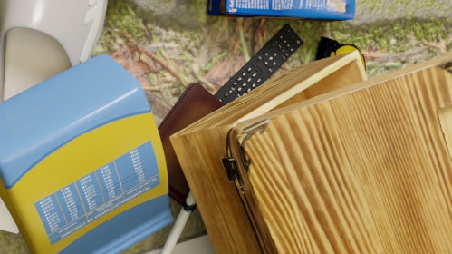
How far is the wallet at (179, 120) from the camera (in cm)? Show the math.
Edge pixels: (208, 91), (168, 195)
Actual size ≈ 12.1 cm
Size in pixels = √((208 - 168)² + (195 - 91)²) = 111 px
Focal length ≈ 830 px
Distance = focal length · actual size / size in pixels = 830 · 12.1 / 111 = 90.5 cm
